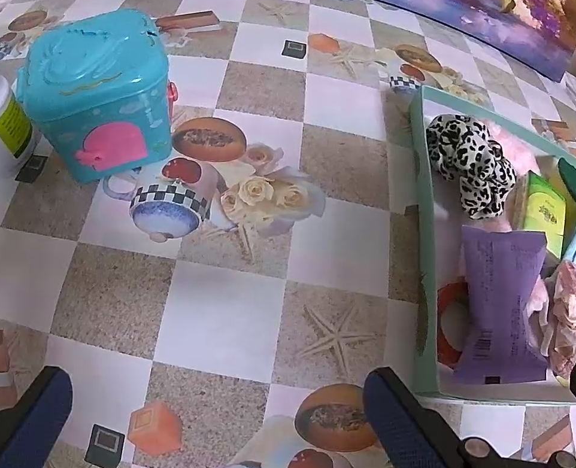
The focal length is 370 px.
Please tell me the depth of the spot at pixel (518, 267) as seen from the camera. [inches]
Roughly 7.5 in from the viewpoint.

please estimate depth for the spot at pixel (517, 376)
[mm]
Around 175 mm.

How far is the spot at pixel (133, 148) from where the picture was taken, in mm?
206 mm.

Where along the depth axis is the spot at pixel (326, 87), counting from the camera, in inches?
The spot at pixel (326, 87) sits about 11.4 in away.

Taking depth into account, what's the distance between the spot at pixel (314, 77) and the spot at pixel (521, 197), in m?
Close to 0.195 m.

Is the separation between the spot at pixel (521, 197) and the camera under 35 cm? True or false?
True

